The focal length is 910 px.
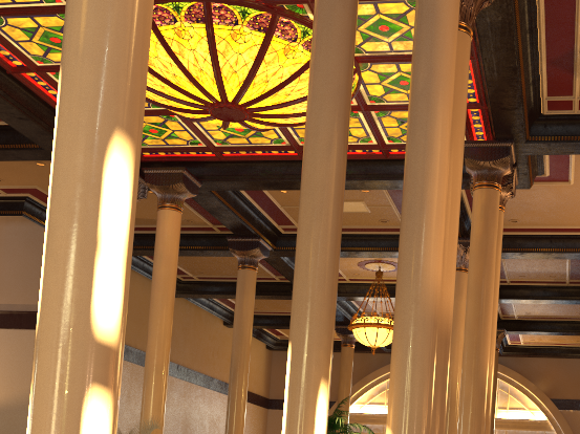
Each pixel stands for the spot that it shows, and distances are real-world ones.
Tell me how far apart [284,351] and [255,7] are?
21128 mm

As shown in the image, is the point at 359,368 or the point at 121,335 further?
the point at 359,368

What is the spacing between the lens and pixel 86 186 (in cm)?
395

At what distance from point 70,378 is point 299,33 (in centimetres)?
710

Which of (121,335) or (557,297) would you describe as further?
(557,297)

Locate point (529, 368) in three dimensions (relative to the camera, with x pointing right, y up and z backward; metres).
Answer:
(7.42, -4.53, -27.72)

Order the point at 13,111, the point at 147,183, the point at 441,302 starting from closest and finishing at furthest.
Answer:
the point at 441,302, the point at 13,111, the point at 147,183

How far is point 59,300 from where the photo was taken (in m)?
3.83

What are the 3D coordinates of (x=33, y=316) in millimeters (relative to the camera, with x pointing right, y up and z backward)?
(-4693, -1850, -17507)

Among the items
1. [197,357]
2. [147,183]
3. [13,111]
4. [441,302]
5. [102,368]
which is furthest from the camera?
[197,357]

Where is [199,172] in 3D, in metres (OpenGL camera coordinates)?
(-1.36, 0.62, -14.65)

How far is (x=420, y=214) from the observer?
23.3 ft

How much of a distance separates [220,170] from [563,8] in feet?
20.9

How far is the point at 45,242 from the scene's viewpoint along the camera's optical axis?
398 cm

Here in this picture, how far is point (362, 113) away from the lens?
12369 mm

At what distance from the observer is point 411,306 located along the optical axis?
6.91 meters

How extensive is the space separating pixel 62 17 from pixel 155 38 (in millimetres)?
1140

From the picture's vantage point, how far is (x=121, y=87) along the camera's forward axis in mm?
4108

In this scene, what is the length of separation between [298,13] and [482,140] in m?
3.15

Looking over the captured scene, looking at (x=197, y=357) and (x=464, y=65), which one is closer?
(x=464, y=65)

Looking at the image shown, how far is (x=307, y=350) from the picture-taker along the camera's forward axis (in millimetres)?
7041

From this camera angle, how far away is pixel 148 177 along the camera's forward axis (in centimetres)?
1428

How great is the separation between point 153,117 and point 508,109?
4850 millimetres
